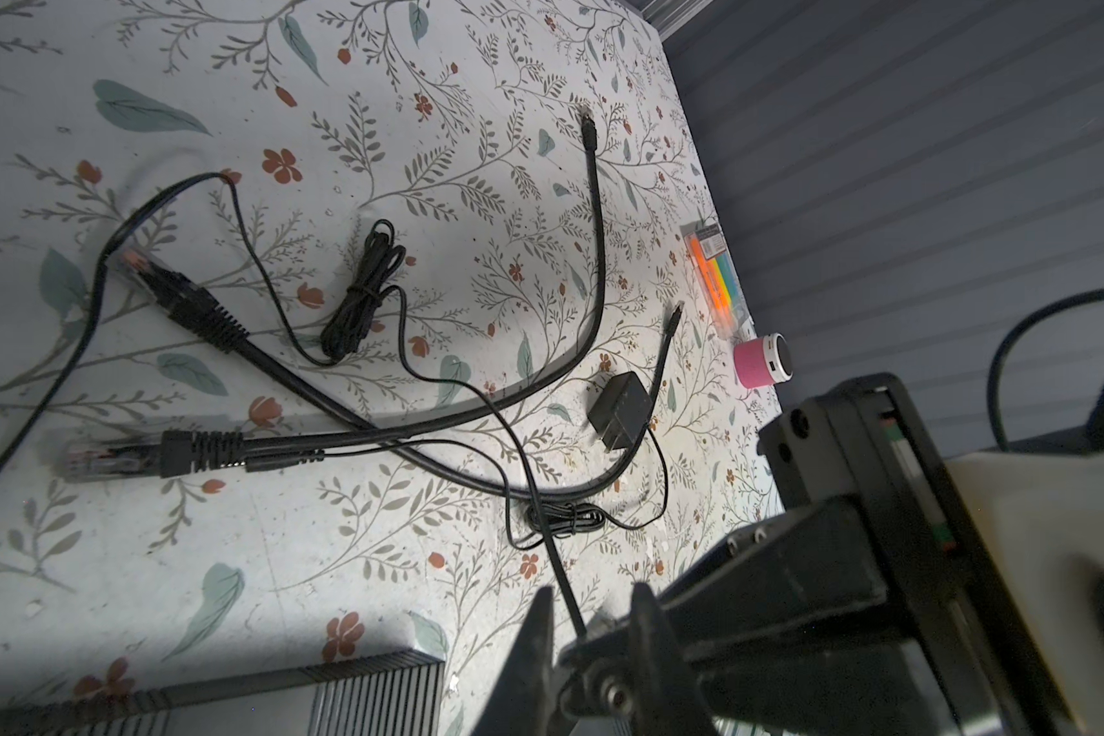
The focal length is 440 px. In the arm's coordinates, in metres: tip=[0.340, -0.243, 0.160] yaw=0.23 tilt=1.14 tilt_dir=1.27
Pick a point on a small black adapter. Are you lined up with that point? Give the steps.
Small black adapter: pixel (622, 406)
Where the gripper would land if lowered straight down: (587, 611)
Error right in the image ≈ 0.172 m
Error up in the image ≈ 0.117 m
Image right, in the arm's axes = (cos(yaw), sin(yaw)) = (cos(0.23), sin(0.23)) = (0.974, 0.228)
Image up, in the arm's axes = (-sin(yaw), cos(yaw)) = (-0.228, 0.974)
Move = error right * image right + error up * image up = 0.172 * (0.974, 0.228) + 0.117 * (-0.228, 0.974) = (0.141, 0.153) m
Target = tip + move = (0.340, -0.243) + (0.141, 0.153) = (0.481, -0.090) m
Distance to move = sqrt(0.141^2 + 0.153^2) = 0.208 m
Lined up (within 0.02 m)? 0.208 >= 0.02, so no
